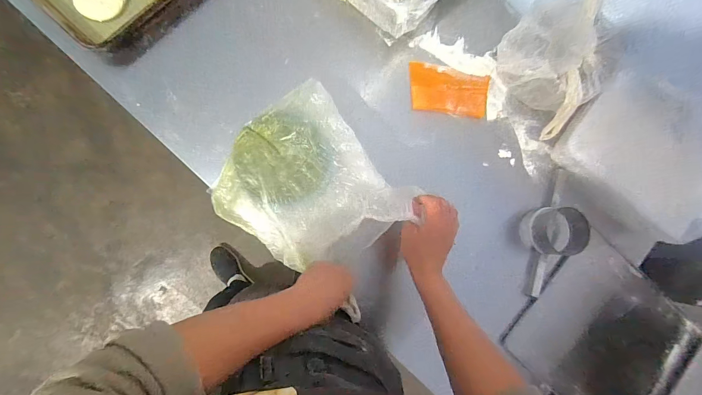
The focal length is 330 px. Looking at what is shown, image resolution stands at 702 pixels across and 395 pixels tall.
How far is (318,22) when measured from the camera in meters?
0.76

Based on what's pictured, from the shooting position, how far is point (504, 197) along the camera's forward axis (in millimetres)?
766

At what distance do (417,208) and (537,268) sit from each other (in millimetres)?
347

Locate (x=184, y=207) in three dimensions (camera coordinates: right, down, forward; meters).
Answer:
(-0.721, 0.044, 1.448)

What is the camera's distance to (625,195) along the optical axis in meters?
0.84

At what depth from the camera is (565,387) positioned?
0.75m

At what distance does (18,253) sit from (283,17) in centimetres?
150.3

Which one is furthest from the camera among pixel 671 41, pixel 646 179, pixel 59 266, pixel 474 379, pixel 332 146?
pixel 59 266

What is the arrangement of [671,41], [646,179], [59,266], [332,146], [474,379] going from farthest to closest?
[59,266]
[646,179]
[671,41]
[332,146]
[474,379]

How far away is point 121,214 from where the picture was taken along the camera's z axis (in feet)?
4.73

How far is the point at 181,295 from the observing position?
1.41 m

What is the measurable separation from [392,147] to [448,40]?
0.29 m

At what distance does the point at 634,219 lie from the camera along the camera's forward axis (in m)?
0.83

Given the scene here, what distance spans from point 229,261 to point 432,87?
3.512 feet

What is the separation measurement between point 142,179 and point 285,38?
1.06m

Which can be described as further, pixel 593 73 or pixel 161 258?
pixel 161 258

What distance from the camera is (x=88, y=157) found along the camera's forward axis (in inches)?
55.70

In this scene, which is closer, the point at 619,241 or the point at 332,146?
the point at 332,146

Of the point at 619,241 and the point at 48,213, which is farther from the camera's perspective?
the point at 48,213

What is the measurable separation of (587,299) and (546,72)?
0.56 m

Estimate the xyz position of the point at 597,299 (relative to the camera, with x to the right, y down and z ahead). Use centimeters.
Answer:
(59.5, 24.7, 80.9)

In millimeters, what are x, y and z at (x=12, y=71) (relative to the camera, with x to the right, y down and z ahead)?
(-1458, -541, 1441)

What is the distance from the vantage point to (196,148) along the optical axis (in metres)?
0.69
